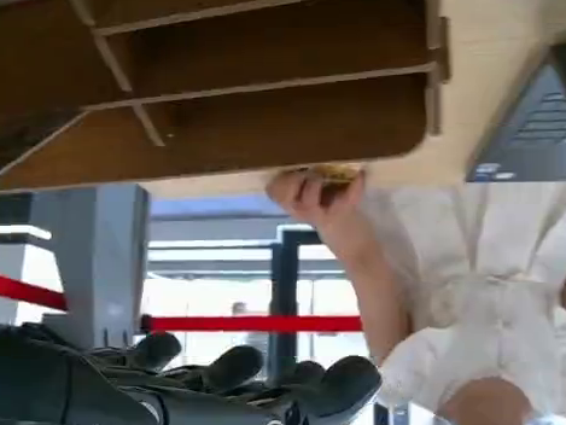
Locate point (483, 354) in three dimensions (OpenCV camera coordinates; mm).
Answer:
(324, 232, 869)

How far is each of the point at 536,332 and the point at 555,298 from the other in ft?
0.227

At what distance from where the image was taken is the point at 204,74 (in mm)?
180

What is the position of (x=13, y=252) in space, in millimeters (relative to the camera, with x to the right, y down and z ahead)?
(-1602, 238, 2955)

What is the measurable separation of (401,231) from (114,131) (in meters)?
0.729

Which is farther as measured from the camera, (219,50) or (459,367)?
(459,367)

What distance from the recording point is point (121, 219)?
141.4 centimetres

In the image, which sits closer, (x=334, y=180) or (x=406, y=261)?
(x=334, y=180)

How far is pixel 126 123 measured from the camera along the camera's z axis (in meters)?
0.215

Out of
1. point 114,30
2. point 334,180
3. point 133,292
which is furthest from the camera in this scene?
point 133,292

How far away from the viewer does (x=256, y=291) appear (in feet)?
12.988

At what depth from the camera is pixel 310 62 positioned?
0.563ft

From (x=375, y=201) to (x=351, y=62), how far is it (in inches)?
28.66

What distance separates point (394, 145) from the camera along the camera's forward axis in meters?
0.185

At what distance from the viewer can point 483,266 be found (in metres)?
0.887

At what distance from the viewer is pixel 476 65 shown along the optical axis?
37.9cm

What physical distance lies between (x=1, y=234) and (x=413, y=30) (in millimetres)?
3303

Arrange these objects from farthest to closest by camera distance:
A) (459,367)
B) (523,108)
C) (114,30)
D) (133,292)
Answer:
(133,292) → (459,367) → (523,108) → (114,30)

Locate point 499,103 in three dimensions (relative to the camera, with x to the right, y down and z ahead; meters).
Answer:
(0.169, -0.085, 0.433)

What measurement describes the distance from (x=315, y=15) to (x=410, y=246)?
2.470ft

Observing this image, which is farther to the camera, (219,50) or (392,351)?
(392,351)

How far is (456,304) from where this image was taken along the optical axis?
877 millimetres

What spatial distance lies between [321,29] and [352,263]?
713 millimetres
